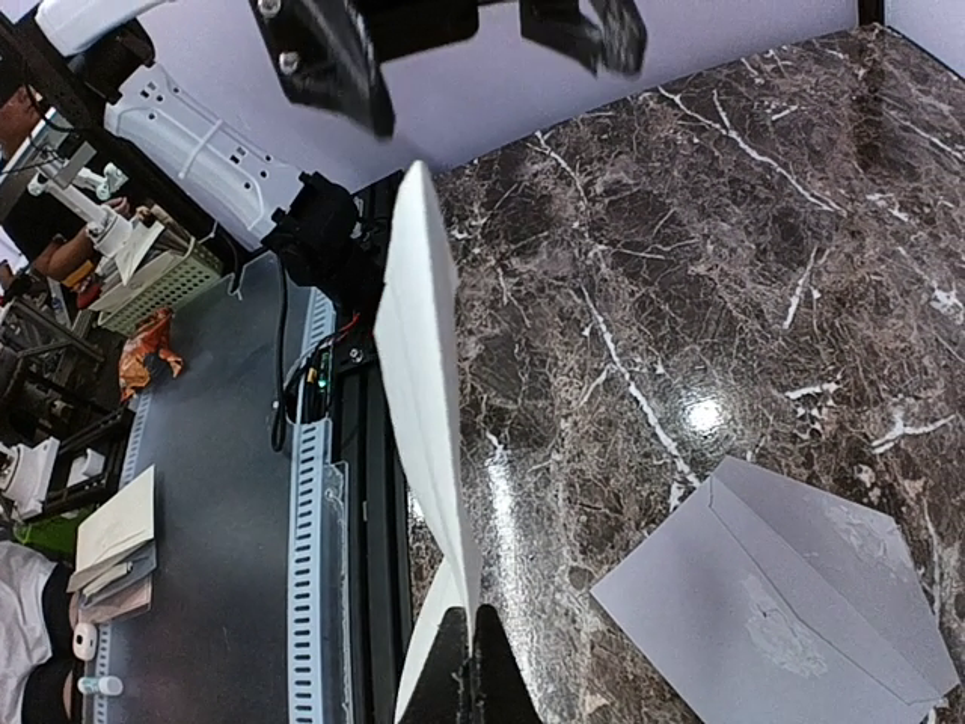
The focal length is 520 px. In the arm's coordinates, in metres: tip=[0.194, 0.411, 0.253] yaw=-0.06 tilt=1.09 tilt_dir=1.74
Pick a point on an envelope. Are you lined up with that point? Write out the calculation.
Envelope: pixel (775, 602)
Where the gripper would land if it went straight down: (631, 646)
Error right in the image ≈ 0.092 m
Error up in the image ≈ 0.012 m
Image right, in the arm's axes = (cos(yaw), sin(yaw)) = (cos(-0.06), sin(-0.06)) = (0.998, -0.060)
Image up, in the arm's axes = (-sin(yaw), cos(yaw)) = (0.060, 0.998)
Move = error right * image right + error up * image up = 0.092 * (0.998, -0.060) + 0.012 * (0.060, 0.998) = (0.093, 0.006) m
Goal = tip + move = (0.194, 0.411) + (0.093, 0.006) = (0.287, 0.417) m
Length of the move = sqrt(0.093^2 + 0.006^2) = 0.093 m
Lined up (within 0.02 m)? 0.093 >= 0.02, so no
